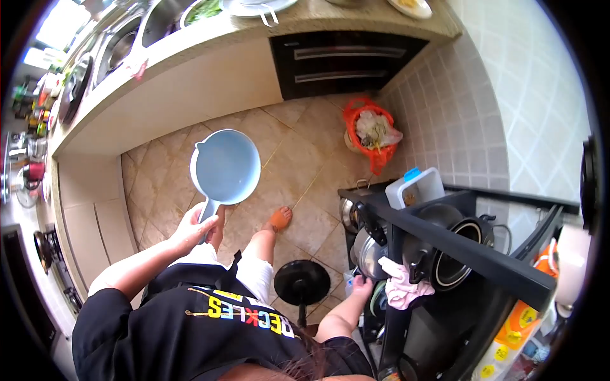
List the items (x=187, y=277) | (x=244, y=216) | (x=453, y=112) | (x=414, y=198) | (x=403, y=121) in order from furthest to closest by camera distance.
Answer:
1. (x=244, y=216)
2. (x=403, y=121)
3. (x=414, y=198)
4. (x=453, y=112)
5. (x=187, y=277)

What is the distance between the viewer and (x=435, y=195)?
680 mm

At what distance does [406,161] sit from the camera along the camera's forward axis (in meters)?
1.00

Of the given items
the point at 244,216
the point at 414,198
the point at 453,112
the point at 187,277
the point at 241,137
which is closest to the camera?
the point at 187,277

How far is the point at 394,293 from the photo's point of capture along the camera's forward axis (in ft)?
1.61

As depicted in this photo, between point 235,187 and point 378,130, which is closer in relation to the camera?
point 235,187

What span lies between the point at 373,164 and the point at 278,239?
75.1cm

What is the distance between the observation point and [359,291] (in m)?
0.56

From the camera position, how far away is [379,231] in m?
0.67

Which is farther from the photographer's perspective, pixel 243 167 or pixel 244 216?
pixel 244 216

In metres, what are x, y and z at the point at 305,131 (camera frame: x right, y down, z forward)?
(0.048, -0.341, 1.186)

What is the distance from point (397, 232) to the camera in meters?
0.48

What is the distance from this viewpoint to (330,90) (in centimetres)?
114.8

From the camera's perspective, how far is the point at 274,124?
1196 millimetres

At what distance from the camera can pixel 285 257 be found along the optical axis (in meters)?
1.26

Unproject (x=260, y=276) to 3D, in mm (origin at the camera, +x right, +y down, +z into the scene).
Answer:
(-115, 275, 549)

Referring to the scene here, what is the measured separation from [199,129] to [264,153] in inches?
19.63

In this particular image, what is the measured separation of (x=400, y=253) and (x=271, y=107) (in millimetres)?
1108

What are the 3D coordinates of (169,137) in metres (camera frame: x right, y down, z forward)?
(-0.944, -0.361, 1.187)

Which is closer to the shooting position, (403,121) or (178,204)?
(403,121)

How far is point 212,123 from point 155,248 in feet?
3.60

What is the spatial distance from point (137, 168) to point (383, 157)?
174.2 centimetres

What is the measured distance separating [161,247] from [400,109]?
46.05 inches
